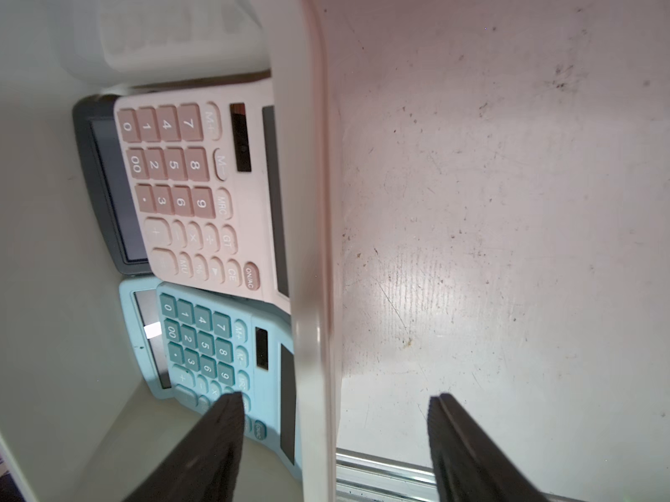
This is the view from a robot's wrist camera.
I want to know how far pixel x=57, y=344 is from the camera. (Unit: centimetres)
I'd say 19.9 centimetres.
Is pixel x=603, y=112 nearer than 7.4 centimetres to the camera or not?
No
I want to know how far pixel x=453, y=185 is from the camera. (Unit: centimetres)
Depth: 20.5 centimetres.
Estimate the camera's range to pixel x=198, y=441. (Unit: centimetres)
The depth is 7.3 centimetres.
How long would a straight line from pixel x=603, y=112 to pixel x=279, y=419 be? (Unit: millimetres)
Around 296 millimetres, point to point.
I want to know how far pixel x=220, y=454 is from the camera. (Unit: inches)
Roughly 3.1 inches.
